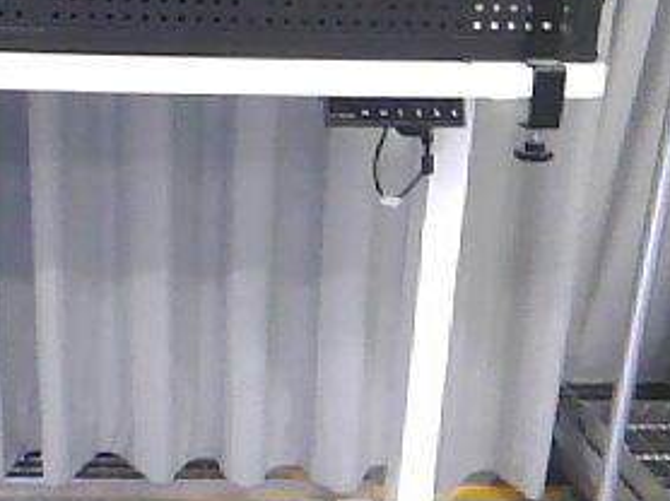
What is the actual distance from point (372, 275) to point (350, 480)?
1.179ft

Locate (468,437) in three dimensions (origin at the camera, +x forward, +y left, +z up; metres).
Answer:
(2.044, -0.226, -0.319)

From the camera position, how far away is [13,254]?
71.86 inches

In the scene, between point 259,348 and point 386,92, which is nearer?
point 386,92

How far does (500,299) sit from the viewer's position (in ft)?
6.448

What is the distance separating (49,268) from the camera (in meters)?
1.805

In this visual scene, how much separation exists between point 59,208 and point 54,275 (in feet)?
0.353

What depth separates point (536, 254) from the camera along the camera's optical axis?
6.305 feet

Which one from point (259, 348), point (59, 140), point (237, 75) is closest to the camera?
point (237, 75)

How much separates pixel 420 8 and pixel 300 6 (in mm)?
110

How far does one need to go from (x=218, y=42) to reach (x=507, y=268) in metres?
0.975

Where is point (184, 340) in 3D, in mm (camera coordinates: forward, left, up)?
(1916, 244, -147)

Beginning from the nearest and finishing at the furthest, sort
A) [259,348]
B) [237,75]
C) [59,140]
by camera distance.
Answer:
[237,75] < [59,140] < [259,348]

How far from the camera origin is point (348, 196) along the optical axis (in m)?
1.849

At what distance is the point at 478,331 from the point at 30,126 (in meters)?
0.787

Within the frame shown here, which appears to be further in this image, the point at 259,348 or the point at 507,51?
the point at 259,348

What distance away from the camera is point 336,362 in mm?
1934

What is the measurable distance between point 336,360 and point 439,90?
2.943ft

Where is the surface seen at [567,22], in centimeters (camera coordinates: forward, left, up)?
(113.2, -20.9, 20.6)

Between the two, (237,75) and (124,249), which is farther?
(124,249)

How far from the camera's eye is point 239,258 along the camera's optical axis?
1862 mm

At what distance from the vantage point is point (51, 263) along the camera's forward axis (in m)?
1.804

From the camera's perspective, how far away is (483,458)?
2.067 meters
